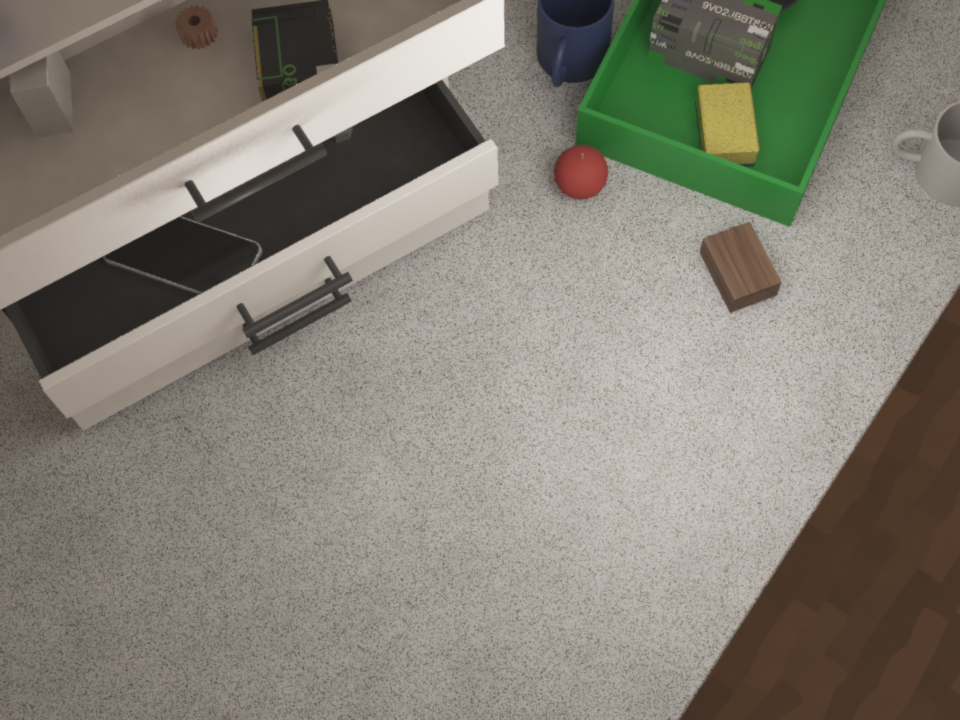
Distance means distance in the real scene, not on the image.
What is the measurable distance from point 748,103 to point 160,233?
66.5 cm

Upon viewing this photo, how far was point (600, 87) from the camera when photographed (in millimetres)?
1577

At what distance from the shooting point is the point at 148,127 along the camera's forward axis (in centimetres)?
120.1

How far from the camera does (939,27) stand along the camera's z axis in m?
1.66

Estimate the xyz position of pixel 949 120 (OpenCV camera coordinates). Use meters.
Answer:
(0.520, -0.265, 1.551)

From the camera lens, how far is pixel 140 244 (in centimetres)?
145.0

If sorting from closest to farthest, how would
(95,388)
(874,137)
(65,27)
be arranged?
(65,27)
(95,388)
(874,137)

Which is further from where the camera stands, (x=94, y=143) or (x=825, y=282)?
(x=825, y=282)

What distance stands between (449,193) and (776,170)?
1.309 ft

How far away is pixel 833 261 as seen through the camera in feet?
5.05

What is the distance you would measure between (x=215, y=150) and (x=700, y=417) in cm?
61.2

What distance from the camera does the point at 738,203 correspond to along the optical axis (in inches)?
61.50

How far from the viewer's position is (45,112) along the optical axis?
1169 mm

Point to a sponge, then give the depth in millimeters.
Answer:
(727, 122), 1569 millimeters

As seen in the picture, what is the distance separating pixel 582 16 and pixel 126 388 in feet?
2.25

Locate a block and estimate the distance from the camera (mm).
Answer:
(740, 267), 1503 mm

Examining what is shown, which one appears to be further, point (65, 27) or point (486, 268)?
point (486, 268)

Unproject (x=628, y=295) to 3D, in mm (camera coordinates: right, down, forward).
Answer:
(162, -71, 1532)

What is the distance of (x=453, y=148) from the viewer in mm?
1493
